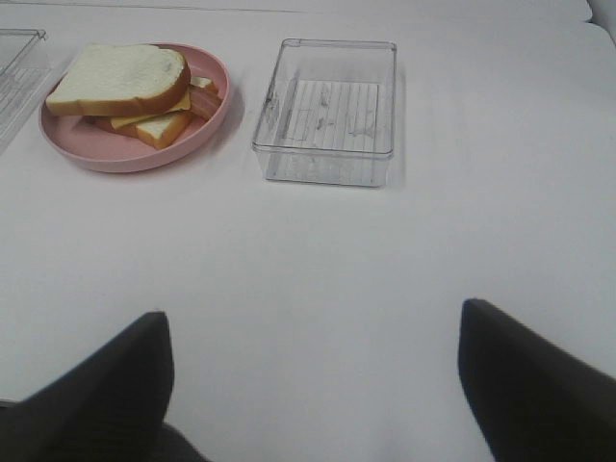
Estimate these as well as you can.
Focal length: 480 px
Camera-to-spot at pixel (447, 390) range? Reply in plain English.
The spot at pixel (447, 390) is at a depth of 34.3 cm.
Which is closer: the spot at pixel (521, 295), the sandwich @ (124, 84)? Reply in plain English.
Of the spot at pixel (521, 295) and the sandwich @ (124, 84), the lower depth value goes to the spot at pixel (521, 295).
